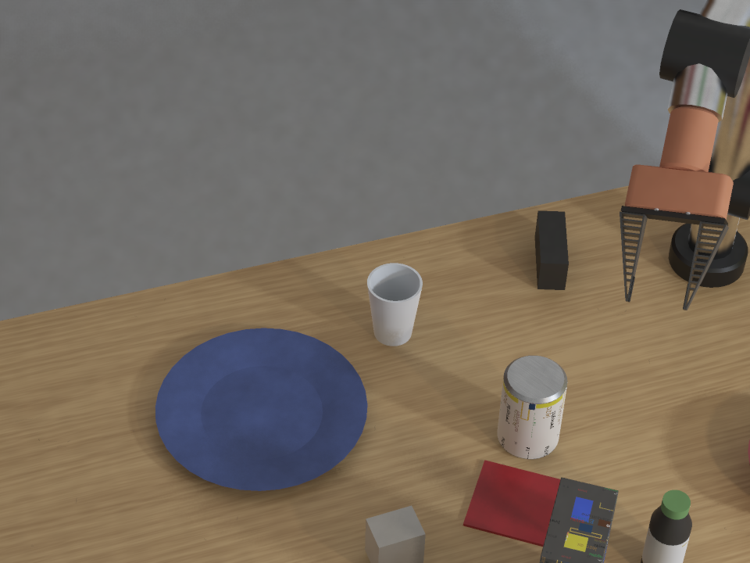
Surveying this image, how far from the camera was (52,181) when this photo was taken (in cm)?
335.9

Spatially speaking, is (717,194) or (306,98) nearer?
(717,194)

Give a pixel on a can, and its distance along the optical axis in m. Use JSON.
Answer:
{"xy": [531, 407], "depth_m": 1.901}

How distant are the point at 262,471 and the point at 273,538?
0.09 meters

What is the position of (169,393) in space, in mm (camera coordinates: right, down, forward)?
(-249, 136, 2017)

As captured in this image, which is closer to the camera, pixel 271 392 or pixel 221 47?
pixel 271 392

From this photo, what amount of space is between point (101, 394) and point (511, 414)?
0.50m

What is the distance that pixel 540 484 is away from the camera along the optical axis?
1.94m

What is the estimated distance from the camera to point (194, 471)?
193.3 cm

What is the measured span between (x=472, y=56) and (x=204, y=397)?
1.82m

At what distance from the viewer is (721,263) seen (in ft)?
7.10

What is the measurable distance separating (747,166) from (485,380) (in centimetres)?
41.9

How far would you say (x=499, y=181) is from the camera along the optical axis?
3386mm

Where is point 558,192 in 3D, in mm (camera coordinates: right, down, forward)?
(371, -180, 3366)

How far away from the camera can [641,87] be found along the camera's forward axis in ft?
11.84

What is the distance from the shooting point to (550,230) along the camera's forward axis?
7.154ft

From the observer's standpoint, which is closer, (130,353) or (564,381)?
(564,381)

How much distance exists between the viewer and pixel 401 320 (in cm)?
205.6

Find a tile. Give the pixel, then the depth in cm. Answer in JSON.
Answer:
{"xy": [512, 503], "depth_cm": 192.3}
